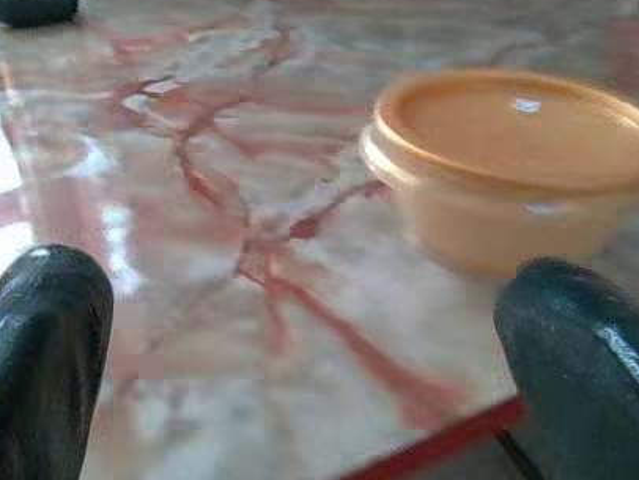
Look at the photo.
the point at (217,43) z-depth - 0.563 metres
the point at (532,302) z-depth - 0.093 metres
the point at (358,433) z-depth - 0.198 metres
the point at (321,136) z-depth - 0.393 metres
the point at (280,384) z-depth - 0.214 metres
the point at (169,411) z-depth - 0.202 metres
